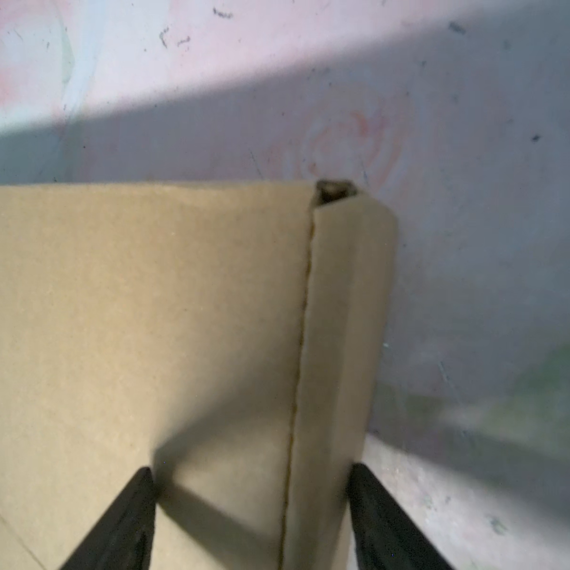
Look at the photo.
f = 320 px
1. the 3d offset from hand to the lid @ (105, 321) in hand frame
left by 1.7 inches; up by 1.5 inches; forward by 0.8 inches
